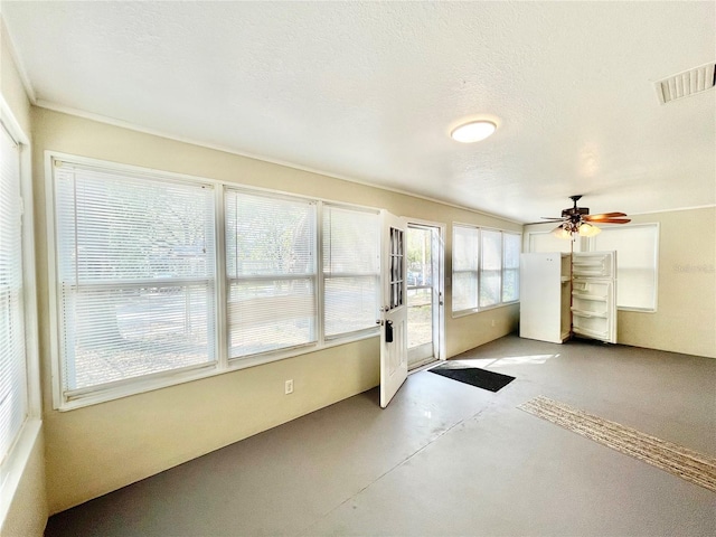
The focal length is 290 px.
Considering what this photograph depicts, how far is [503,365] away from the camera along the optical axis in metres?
4.18

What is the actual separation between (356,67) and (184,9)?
658 mm

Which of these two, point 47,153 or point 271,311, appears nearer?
point 47,153

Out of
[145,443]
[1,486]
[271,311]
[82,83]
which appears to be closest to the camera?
[1,486]

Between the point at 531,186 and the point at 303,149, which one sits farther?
the point at 531,186

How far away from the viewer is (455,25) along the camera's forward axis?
107cm

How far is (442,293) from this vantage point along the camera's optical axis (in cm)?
432

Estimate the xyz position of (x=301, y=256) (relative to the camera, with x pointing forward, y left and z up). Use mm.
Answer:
(2723, 524, 109)

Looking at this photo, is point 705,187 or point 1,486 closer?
point 1,486

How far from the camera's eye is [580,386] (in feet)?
11.3

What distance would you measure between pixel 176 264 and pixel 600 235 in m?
6.73

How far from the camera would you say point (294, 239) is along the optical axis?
2680mm

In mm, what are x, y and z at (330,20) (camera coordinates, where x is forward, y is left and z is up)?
(1051, 98, 888)

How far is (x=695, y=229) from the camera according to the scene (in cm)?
446

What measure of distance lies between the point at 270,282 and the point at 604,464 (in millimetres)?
2872

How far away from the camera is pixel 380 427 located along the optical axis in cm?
259

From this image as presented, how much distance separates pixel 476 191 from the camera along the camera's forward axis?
11.9 feet

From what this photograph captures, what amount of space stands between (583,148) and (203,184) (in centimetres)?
285

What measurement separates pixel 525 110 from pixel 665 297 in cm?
528

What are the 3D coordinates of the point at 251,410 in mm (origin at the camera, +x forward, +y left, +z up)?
(2436, 887, -1175)

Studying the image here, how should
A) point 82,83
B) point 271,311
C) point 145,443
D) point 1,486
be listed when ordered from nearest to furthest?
point 1,486 → point 82,83 → point 145,443 → point 271,311

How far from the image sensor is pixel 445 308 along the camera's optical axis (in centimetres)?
436

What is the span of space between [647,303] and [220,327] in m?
6.56
